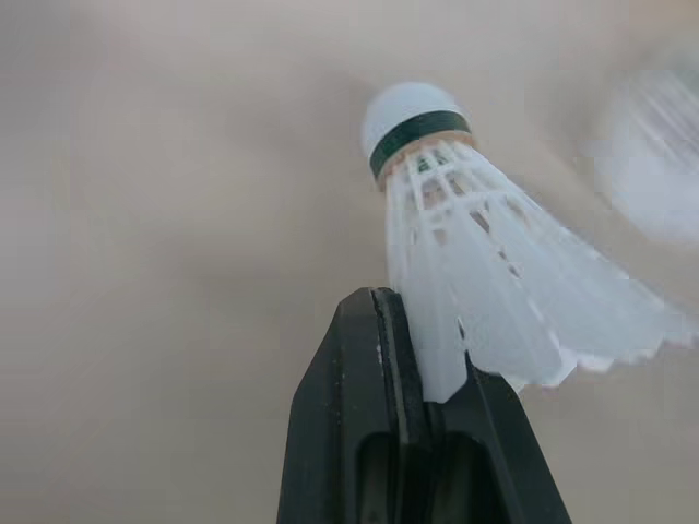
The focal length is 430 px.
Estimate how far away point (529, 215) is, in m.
0.085
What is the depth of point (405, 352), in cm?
6.6
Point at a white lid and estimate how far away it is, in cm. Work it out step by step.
Pixel: (406, 100)
Edge pixels: (362, 130), (444, 92)
Span in pixels = √((444 − 362)² + (130 − 92)²) = 90 px
Actual span ≈ 2.3 cm
Distance from the camera = focal length × actual span / span in pixels = 430 × 2.3 / 90 = 11.0 cm
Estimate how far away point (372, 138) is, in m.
0.109
